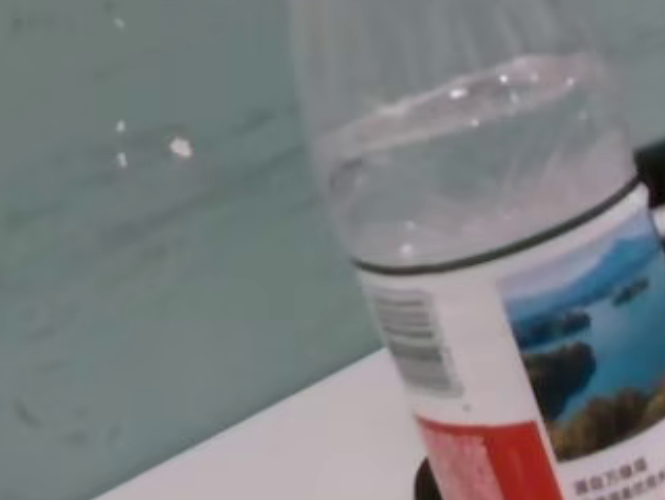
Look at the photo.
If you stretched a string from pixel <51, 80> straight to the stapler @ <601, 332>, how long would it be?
Can't see any stapler

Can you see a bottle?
Yes

